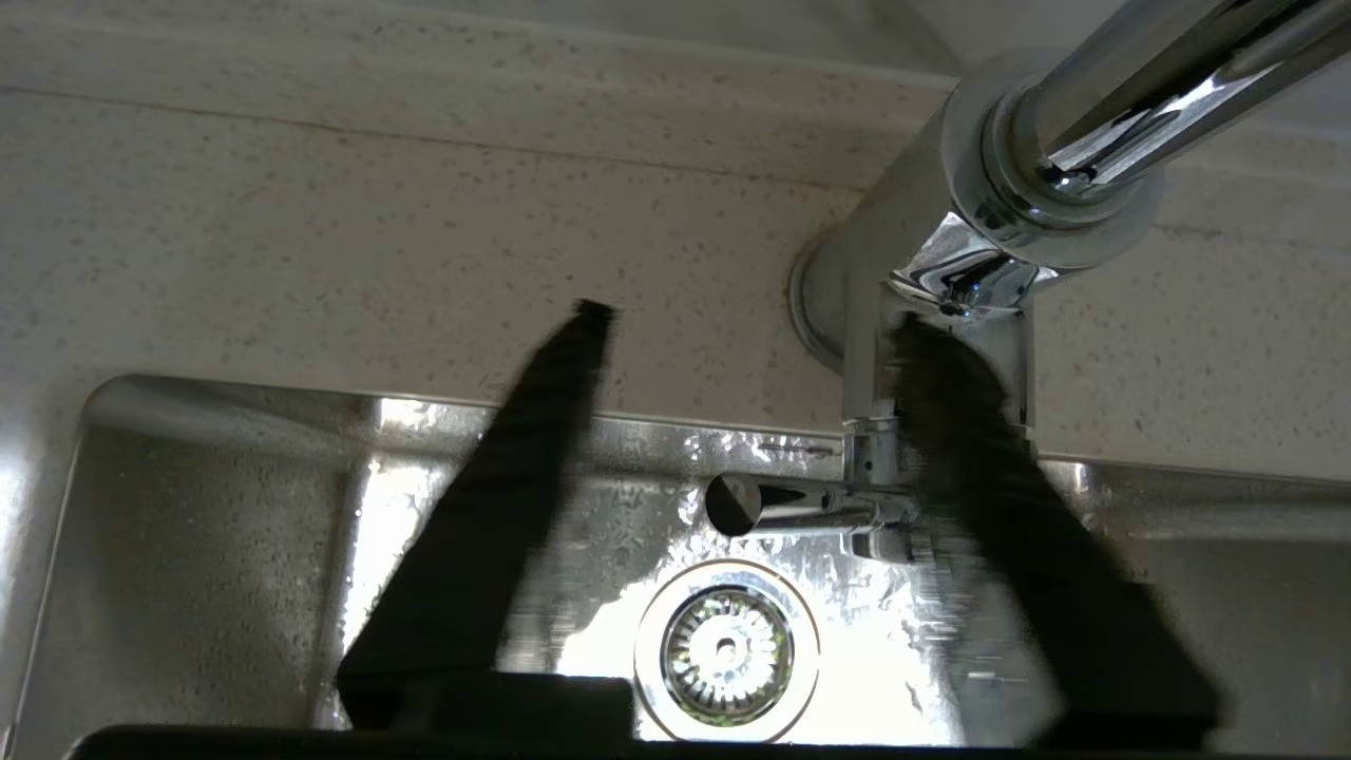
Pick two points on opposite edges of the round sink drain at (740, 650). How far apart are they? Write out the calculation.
True size ≈ 11.8 cm
Edge pixels: (635, 650), (818, 650)
Size in pixels = 818 − 635 = 183 px
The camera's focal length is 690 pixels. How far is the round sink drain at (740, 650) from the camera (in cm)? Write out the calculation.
Distance from the camera = focal length × true size ÷ size in pixels = 690 × 11.8 ÷ 183 = 44.5 cm
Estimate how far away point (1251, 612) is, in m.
0.349
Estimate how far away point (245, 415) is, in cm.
29.2
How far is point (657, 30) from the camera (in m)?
0.210
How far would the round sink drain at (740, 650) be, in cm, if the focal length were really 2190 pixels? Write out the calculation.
Distance from the camera = focal length × true size ÷ size in pixels = 2190 × 11.8 ÷ 183 = 141.2 cm
